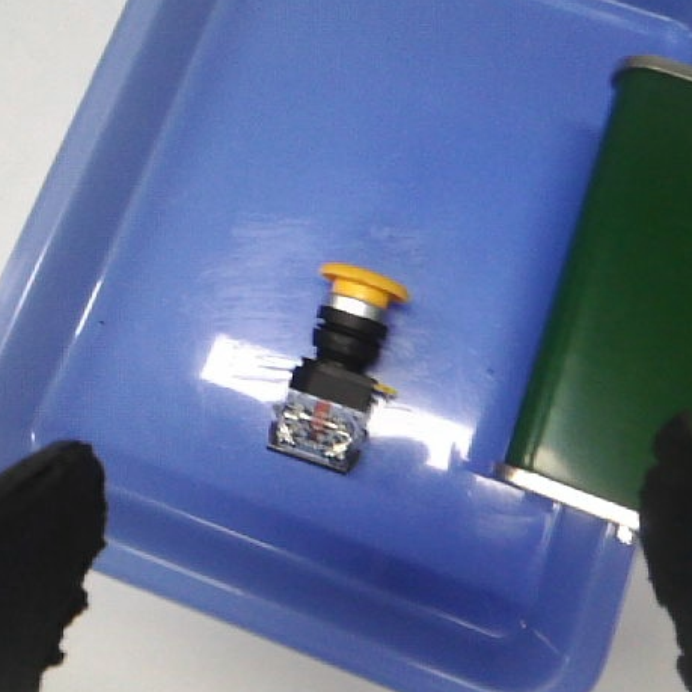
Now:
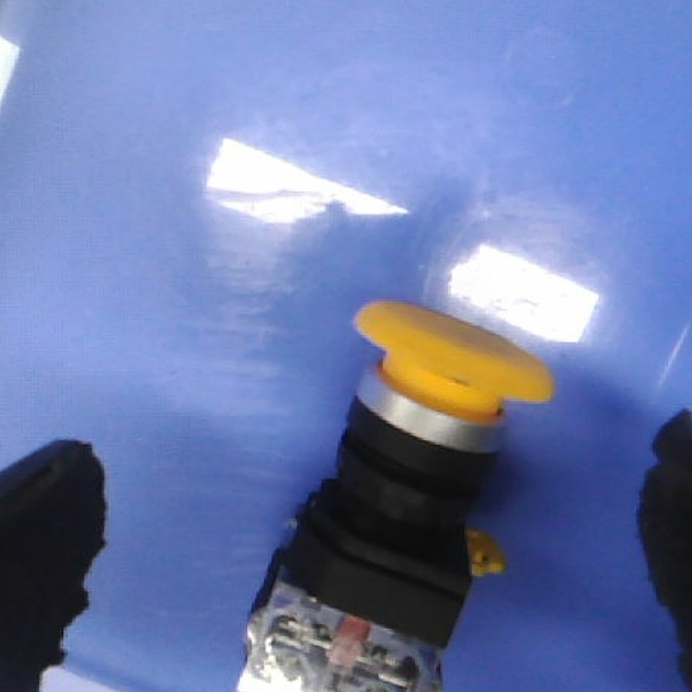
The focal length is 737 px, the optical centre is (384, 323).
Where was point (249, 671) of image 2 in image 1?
[274, 432]
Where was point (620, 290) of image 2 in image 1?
[446, 266]
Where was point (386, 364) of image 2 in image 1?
[335, 283]
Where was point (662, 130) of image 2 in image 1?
[457, 194]
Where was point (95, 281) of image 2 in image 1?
[192, 276]
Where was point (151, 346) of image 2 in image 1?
[219, 306]
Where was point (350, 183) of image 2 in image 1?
[315, 224]
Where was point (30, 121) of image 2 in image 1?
[163, 205]
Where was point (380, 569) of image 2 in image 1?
[334, 376]
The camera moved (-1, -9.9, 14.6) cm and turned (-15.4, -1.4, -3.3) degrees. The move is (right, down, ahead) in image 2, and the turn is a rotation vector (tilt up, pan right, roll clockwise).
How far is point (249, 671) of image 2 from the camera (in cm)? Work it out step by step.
In image 1: (274, 432)
Lens distortion: small
Corrected for the turn = (274, 432) rotated by (15.4, 1.4, 3.3) degrees = (292, 227)
Disparity in y = 227 - 671 = -444 px
Pixels from centre = 227 - 323 = -96 px
Depth = (focal length * move down - pixels from centre * move ahead) / disparity = (737 * (-9.9) - (-96) * 14.6) / (-444) = (-7296.3 - (-1401.6)) / (-444) = -5894.7 / (-444) = 13.3 cm
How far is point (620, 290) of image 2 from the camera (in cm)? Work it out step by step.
In image 1: (446, 266)
Lens distortion: small
Corrected for the turn = (446, 266) rotated by (15.4, 1.4, 3.3) degrees = (478, 62)
Disparity in y = 62 - 290 = -228 px
Pixels from centre = 62 - 323 = -261 px
Depth = (focal length * move down - pixels from centre * move ahead) / disparity = (737 * (-9.9) - (-261) * 14.6) / (-228) = (-7296.3 - (-3810.6)) / (-228) = -3485.7 / (-228) = 15.3 cm
